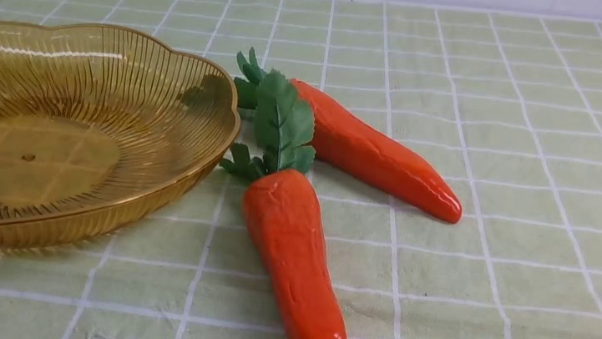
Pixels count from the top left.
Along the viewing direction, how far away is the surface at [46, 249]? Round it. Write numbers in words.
Fifteen inches
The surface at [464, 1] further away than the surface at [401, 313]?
Yes
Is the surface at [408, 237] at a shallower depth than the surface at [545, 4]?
Yes
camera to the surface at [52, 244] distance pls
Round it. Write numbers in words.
Fourteen inches
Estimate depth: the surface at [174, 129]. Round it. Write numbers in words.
Nineteen inches
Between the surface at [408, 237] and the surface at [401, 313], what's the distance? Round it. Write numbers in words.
Three inches
